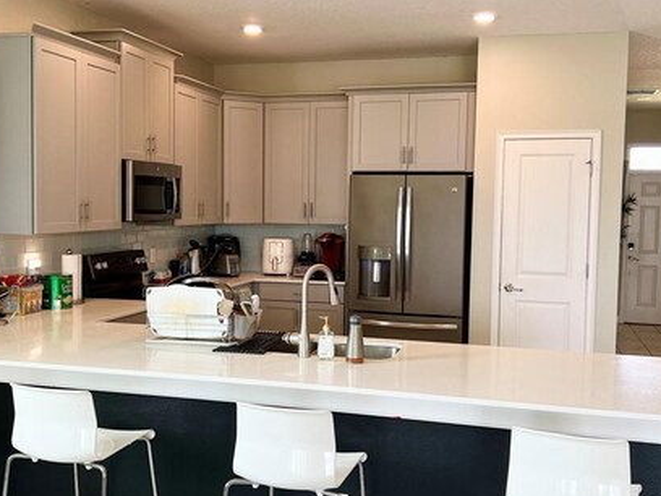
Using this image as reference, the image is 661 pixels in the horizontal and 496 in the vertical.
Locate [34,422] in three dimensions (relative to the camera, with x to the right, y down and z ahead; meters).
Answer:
(-1.07, 0.63, 2.67)

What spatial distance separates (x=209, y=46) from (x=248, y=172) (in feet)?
3.48

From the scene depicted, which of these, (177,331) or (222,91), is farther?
(222,91)

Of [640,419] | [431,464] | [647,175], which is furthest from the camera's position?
[647,175]

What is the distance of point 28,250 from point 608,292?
3817mm

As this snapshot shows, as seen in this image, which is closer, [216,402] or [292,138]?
[216,402]

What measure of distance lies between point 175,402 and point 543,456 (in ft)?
4.96

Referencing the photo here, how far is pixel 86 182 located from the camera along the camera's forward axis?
421cm

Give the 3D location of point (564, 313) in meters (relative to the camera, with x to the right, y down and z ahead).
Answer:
(1.67, 0.47, 5.35)

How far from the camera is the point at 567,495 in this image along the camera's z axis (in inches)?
87.2

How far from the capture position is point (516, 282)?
543cm

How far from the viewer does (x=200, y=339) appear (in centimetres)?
321

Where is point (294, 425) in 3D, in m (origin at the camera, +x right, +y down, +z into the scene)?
(-0.12, 0.58, 2.41)

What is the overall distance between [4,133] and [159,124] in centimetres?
137

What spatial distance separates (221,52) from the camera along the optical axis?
240 inches

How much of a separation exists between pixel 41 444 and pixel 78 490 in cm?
59

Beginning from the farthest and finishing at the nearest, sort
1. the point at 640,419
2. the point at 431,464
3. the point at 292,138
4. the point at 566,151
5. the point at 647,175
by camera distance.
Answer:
the point at 647,175
the point at 292,138
the point at 566,151
the point at 431,464
the point at 640,419

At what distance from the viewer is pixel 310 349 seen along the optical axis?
3.18 metres

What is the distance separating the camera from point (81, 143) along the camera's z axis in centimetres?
414

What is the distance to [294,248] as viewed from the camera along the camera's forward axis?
647 cm

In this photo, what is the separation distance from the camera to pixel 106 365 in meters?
2.80

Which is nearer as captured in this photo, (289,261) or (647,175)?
(289,261)

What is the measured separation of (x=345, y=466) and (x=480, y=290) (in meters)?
3.17
